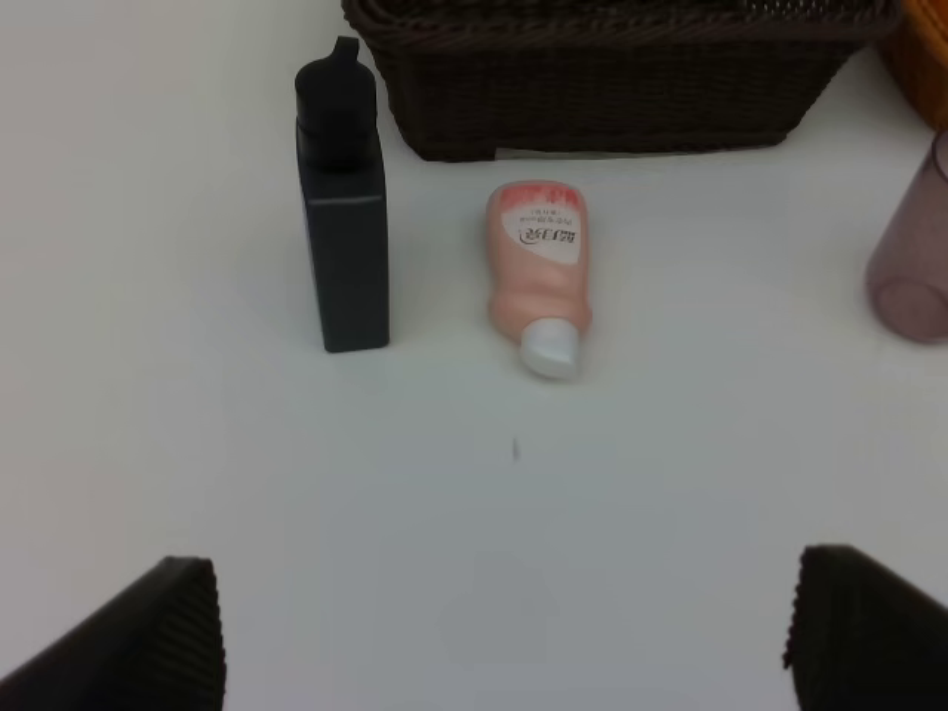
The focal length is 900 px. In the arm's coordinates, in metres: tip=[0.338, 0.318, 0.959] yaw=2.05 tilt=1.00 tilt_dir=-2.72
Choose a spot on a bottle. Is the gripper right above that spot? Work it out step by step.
Bottle: at (350, 222)
Going straight down, the gripper lands: below the picture
Gap right in the picture ≈ -0.041 m
Gap up in the picture ≈ 0.215 m
Picture right, in the arm's axes = (cos(yaw), sin(yaw)) = (cos(2.05), sin(2.05)) = (-0.461, 0.887)
Picture up, in the arm's axes = (-sin(yaw), cos(yaw)) = (-0.887, -0.461)
Move = gap right × picture right + gap up × picture up = -0.041 × (-0.461, 0.887) + 0.215 × (-0.887, -0.461) = (-0.172, -0.135) m
Target = tip + move = (0.338, 0.318) + (-0.172, -0.135) = (0.166, 0.183) m
Distance to move = √((-0.172)² + (-0.135)²) = 0.219 m
Lined up (within 0.02 m)? 0.219 ≥ 0.02, so no
